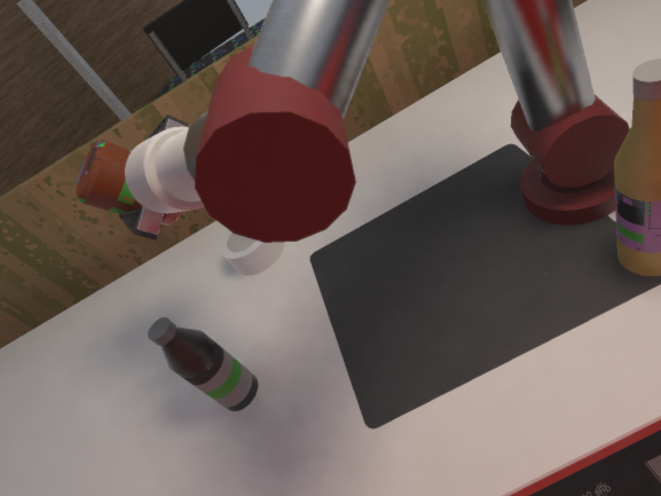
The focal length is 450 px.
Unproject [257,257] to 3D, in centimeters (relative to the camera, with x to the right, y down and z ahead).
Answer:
(-12.3, 1.5, 75.1)

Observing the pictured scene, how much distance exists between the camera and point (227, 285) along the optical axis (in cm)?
79.0

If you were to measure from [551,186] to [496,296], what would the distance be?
156mm

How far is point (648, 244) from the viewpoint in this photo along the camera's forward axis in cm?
44.7

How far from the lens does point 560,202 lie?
0.549 m

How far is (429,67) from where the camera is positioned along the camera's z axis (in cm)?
96.7

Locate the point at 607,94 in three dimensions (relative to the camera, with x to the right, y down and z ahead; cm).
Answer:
(42.3, -23.4, 68.1)

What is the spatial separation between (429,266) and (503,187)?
166mm

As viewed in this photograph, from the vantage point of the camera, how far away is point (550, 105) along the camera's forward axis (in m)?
0.467

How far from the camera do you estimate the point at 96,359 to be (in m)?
0.820

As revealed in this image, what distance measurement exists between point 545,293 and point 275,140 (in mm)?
410

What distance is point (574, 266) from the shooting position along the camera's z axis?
0.526 meters

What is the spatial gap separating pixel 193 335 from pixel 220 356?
1.86 inches

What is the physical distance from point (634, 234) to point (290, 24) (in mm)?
393

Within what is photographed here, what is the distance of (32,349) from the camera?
939mm

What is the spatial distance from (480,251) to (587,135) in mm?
190

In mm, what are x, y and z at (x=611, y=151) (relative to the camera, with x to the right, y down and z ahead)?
(308, -106, 491)

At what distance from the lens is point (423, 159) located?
0.776 m

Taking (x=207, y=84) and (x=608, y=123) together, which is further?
(x=207, y=84)
